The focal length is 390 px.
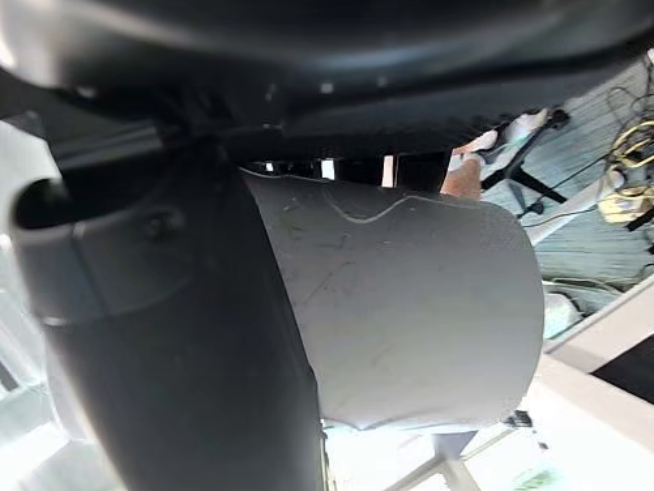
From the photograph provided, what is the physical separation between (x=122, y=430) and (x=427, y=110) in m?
0.06

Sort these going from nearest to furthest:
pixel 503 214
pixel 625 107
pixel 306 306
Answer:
pixel 306 306
pixel 503 214
pixel 625 107

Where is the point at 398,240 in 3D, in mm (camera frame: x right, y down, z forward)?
(15, -1, 83)

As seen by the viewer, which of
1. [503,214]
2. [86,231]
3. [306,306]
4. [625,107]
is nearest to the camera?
[86,231]

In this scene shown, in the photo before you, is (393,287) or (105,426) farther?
(393,287)

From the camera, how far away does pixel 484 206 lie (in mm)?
98

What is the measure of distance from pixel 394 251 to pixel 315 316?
22mm

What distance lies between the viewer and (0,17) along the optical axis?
0.04m

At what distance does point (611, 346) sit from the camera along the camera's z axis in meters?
0.47

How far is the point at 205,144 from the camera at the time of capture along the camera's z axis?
5.5cm

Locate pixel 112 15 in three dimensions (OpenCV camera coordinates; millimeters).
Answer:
(-22, -23, 42)

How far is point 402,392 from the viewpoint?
0.256 feet

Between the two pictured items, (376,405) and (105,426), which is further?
(376,405)

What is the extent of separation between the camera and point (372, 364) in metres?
0.07

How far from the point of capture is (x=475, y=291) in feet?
0.27

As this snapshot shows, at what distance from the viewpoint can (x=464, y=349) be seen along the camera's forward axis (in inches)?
3.22

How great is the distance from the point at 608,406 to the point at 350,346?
380 millimetres

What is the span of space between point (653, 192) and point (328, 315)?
1394 millimetres

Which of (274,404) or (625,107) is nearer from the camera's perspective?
(274,404)

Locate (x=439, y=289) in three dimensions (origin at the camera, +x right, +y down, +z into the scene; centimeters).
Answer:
(2.3, 0.9, 8.2)

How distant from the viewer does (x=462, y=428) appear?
0.285 ft

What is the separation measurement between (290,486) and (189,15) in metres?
0.07

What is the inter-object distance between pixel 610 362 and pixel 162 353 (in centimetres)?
53.6
